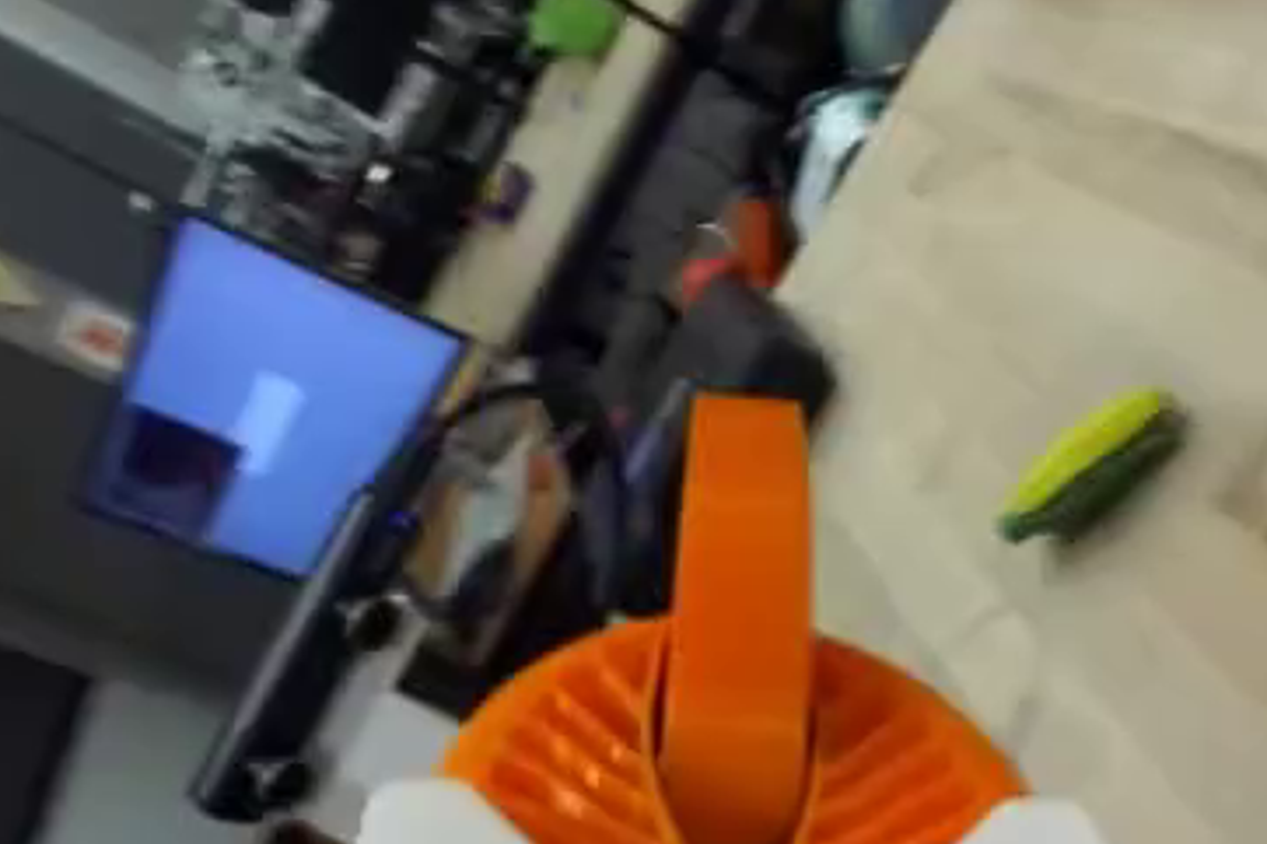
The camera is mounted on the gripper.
In the real world, the longest dimension of the yellow-green vegetable is about 0.09 m.
From where the picture was taken, the yellow-green vegetable is about 0.56 m away.
